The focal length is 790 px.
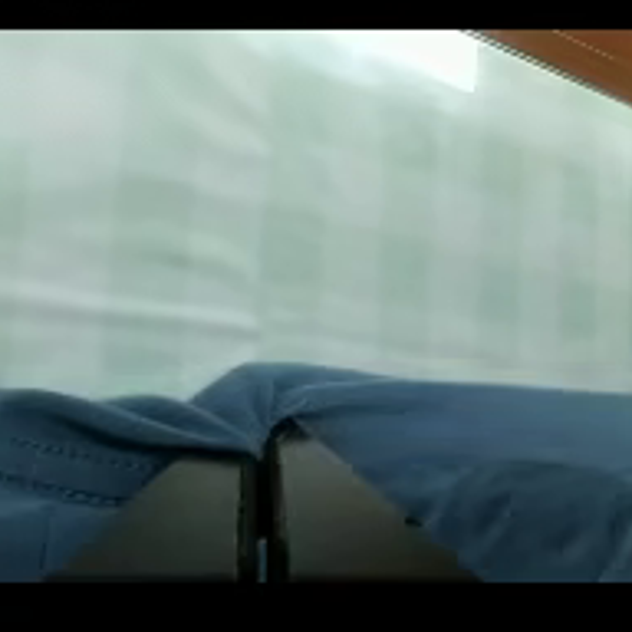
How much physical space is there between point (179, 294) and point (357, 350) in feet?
0.350

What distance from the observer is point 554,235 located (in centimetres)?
53.0

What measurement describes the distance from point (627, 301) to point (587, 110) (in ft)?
0.450

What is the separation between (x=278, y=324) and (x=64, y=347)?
11.0 cm

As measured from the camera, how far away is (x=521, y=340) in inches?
19.66

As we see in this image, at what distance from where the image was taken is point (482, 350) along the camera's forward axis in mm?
478

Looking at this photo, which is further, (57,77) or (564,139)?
(564,139)

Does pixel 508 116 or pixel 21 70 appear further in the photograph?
pixel 508 116

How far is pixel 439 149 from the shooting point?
0.479 m

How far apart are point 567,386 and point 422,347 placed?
0.130 metres

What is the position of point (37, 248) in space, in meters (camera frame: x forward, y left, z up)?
(0.330, 0.118, 0.029)

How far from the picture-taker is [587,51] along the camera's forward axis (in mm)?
565

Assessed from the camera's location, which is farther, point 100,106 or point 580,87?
point 580,87

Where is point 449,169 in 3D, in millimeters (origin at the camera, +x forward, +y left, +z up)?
(480, -80, 88)

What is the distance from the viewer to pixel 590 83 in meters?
0.567

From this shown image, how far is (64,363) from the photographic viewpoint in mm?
330

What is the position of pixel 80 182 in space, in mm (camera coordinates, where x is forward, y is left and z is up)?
(346, 104, 59)

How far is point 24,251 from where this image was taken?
326 millimetres

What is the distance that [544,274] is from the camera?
0.520 m

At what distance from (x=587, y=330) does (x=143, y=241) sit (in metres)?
0.319

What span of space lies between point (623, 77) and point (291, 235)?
1.064 ft
